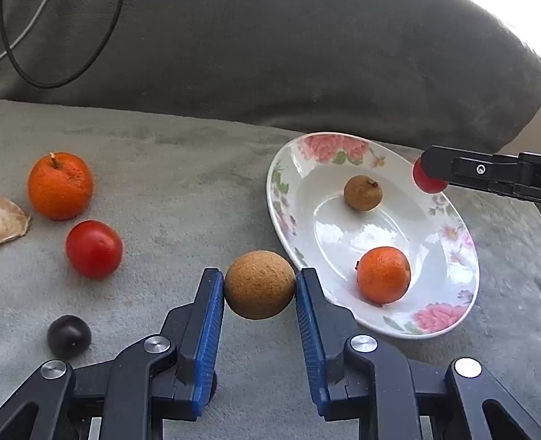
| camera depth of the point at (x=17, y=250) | 16 cm |
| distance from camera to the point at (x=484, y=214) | 35 cm |
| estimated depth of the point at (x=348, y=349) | 8 cm |
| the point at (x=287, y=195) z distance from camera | 23 cm |
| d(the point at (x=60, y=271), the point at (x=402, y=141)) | 38 cm |
